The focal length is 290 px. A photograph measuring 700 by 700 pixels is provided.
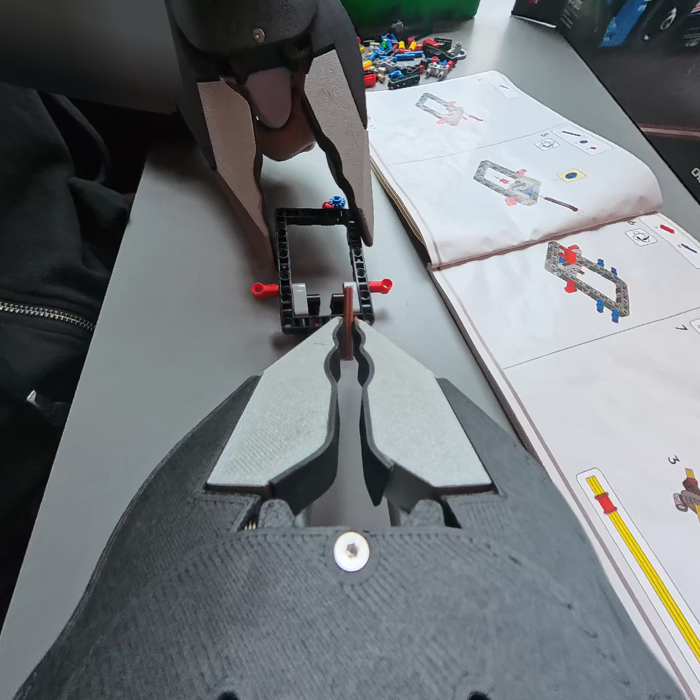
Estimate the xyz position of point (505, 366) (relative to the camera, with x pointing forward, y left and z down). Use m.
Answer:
(0.176, -0.093, 0.010)

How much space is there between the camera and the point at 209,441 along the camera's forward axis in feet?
0.241

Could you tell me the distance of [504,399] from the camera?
169 mm

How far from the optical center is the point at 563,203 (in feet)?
0.745

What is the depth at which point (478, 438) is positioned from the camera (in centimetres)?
7.5

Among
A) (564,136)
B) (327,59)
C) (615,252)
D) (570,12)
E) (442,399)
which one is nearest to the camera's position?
(442,399)

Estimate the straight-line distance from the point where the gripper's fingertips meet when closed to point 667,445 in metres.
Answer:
0.178

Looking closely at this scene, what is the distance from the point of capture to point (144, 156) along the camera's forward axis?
306 millimetres

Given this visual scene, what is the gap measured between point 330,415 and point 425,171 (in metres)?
0.266

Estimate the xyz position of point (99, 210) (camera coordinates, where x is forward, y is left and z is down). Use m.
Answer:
(0.233, 0.199, -0.111)

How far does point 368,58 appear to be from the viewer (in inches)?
14.18

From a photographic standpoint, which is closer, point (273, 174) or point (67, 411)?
point (67, 411)

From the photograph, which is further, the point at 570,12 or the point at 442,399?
the point at 570,12

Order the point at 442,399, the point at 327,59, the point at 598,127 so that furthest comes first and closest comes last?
1. the point at 598,127
2. the point at 327,59
3. the point at 442,399

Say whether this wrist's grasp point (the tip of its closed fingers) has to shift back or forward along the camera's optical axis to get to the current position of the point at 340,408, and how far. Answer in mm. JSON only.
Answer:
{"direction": "forward", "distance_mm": 20}

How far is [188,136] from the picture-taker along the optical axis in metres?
0.312

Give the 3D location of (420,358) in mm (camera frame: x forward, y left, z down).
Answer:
(187, -45, 5)

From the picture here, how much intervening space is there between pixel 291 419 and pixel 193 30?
0.656ft

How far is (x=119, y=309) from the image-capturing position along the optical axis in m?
0.213

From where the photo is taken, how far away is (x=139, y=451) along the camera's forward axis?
167 mm

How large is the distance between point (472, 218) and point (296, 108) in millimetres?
146

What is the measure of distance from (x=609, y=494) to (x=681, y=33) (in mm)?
387

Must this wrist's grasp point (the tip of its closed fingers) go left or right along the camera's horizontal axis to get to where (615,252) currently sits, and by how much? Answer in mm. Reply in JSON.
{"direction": "right", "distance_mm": 193}

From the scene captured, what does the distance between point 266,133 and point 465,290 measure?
177mm

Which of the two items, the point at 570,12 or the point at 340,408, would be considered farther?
the point at 570,12

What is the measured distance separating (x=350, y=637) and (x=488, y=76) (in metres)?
0.494

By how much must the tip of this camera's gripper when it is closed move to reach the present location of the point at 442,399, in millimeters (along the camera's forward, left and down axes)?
(-65, -28, 29)
